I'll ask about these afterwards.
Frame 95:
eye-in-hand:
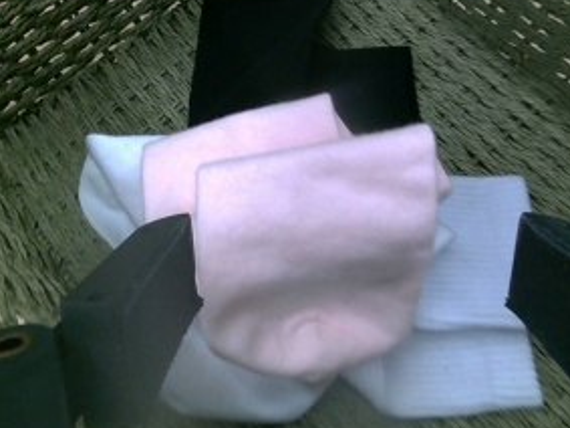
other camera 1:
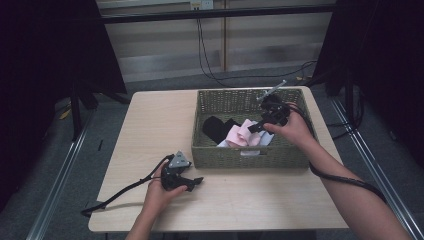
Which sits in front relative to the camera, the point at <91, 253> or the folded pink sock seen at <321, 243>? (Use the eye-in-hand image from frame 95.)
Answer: The folded pink sock seen at <321, 243>.
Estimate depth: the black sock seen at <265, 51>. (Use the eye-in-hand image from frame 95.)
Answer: ~21.9 cm.
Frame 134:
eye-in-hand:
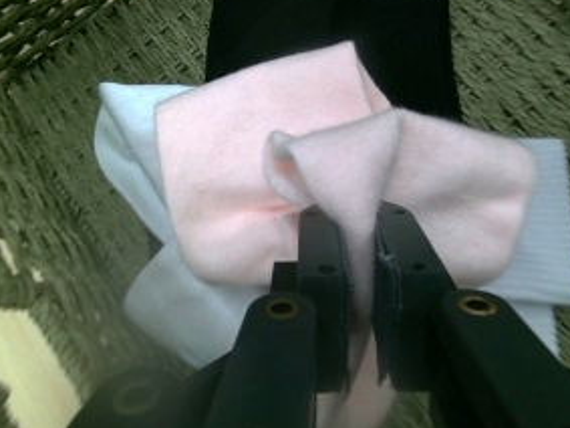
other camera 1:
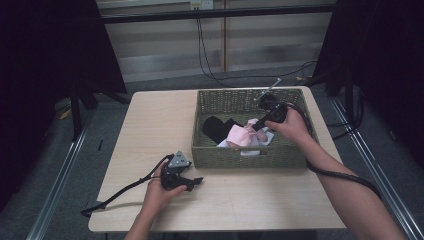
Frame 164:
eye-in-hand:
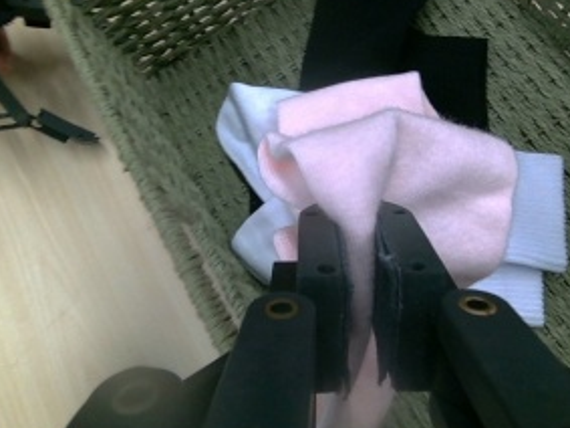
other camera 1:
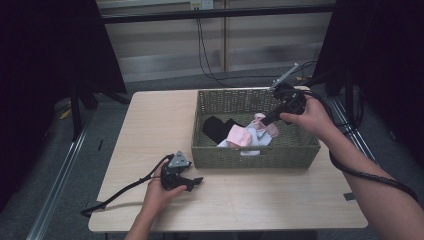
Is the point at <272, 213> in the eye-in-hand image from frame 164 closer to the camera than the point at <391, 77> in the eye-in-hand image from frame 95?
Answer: Nope.
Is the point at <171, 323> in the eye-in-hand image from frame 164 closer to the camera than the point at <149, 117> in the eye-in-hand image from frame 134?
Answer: Nope.
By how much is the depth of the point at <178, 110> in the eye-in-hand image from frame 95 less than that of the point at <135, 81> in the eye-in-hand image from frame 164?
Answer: 3.8 cm.
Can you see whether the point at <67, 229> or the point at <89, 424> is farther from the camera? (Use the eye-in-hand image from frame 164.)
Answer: The point at <67, 229>.
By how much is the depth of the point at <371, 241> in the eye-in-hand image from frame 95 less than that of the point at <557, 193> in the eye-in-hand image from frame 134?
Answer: 2.3 cm.
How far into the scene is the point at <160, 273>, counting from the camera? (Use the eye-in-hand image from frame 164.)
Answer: ~29.5 cm.
